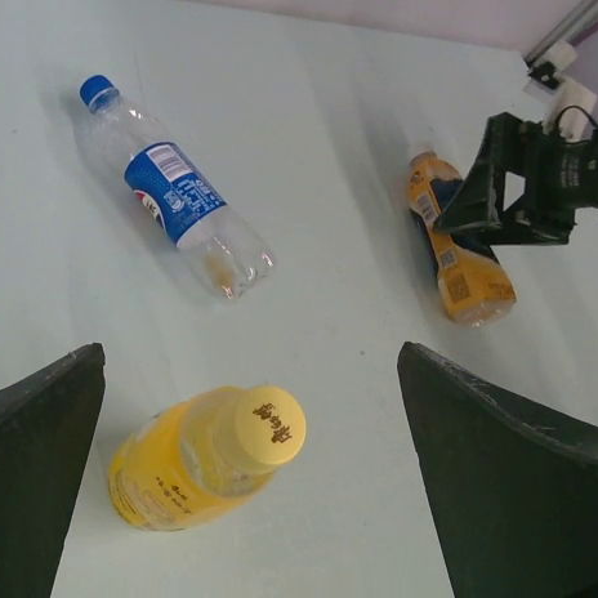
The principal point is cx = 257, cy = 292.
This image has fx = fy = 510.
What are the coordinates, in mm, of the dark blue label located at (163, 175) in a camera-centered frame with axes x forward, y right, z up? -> (412, -77, 96)
